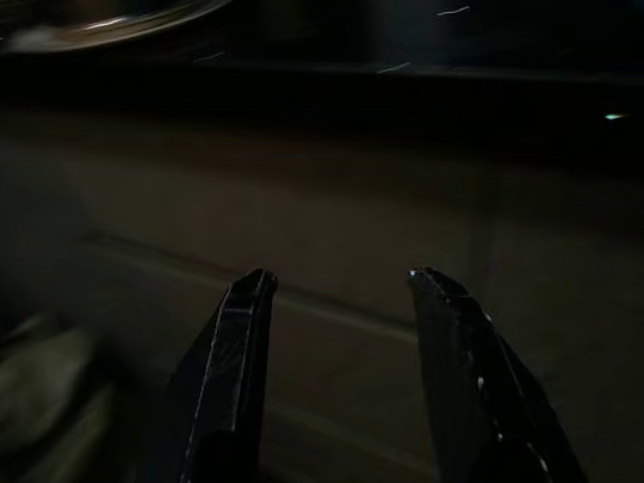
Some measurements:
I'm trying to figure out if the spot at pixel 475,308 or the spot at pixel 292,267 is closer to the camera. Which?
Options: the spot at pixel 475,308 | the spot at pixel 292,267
the spot at pixel 475,308
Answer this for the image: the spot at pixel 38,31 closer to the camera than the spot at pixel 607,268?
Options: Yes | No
No
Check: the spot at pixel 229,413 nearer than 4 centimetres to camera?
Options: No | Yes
No
